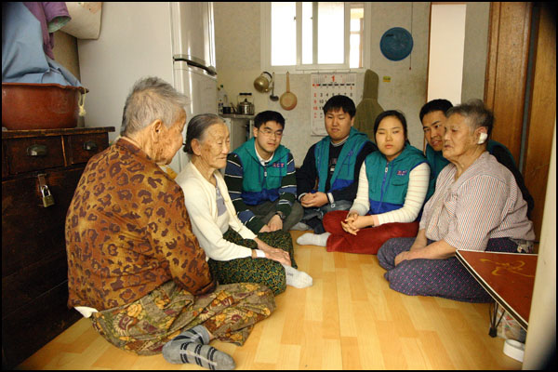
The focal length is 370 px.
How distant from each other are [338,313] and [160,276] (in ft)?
2.84

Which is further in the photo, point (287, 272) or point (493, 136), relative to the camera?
point (493, 136)

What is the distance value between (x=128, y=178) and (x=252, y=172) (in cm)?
166

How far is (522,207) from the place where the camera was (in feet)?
5.91

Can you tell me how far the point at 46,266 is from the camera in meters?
1.53

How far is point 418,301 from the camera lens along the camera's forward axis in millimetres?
1888

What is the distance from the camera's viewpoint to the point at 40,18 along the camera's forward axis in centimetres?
163

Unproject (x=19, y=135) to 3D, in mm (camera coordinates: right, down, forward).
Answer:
(-973, -190, 1394)

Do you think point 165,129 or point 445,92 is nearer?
point 165,129

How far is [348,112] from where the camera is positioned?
2.93 metres

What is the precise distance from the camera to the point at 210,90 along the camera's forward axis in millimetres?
3270

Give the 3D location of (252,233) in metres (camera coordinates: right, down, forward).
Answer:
(-0.16, 0.28, 2.21)

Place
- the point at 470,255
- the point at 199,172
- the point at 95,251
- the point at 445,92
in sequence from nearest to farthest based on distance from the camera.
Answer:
1. the point at 95,251
2. the point at 470,255
3. the point at 199,172
4. the point at 445,92

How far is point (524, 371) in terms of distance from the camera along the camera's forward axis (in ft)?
3.17

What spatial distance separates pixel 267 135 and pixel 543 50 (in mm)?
1759

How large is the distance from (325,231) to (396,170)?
760 mm

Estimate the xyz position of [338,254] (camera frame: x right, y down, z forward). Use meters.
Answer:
(0.42, 0.48, 2.59)

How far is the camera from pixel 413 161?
252cm

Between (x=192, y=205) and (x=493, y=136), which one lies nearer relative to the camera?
(x=192, y=205)

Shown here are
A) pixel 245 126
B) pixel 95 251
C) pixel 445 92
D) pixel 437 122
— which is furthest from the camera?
pixel 445 92

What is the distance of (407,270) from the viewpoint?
1940 mm

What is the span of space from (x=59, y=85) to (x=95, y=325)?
991mm

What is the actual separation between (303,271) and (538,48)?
6.21 feet
